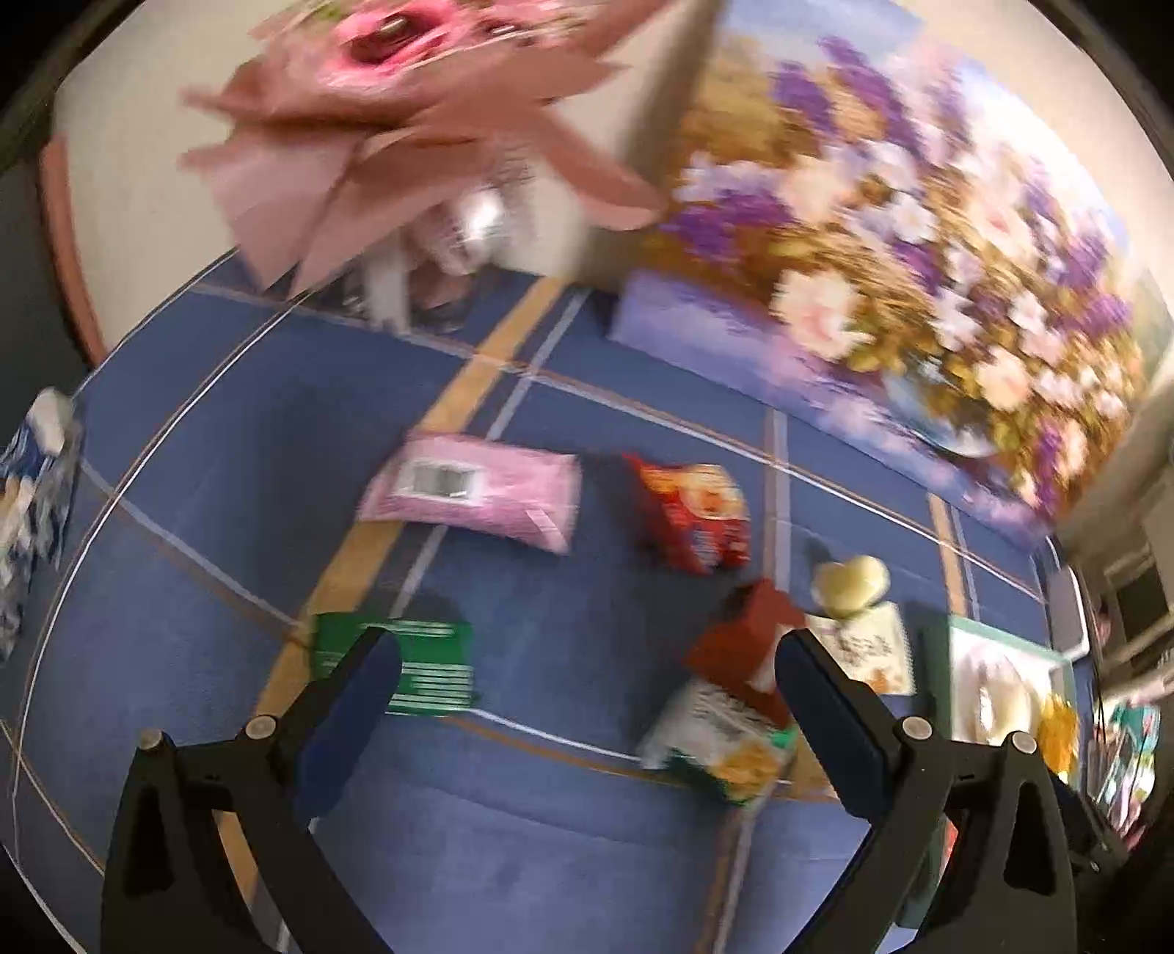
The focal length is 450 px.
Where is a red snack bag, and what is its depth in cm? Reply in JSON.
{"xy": [695, 508], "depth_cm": 21.9}
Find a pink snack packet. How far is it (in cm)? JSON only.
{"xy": [442, 478], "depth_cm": 21.6}
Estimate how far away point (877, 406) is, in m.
0.33
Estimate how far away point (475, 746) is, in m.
0.18
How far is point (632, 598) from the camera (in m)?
0.24
